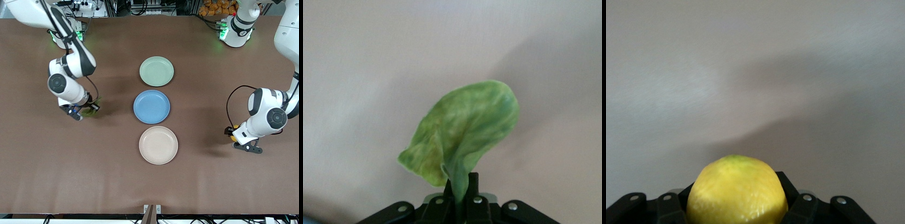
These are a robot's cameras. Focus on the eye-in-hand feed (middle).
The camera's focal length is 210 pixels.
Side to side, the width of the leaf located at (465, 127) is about 4.9 centimetres.
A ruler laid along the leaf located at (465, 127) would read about 9.0 centimetres.
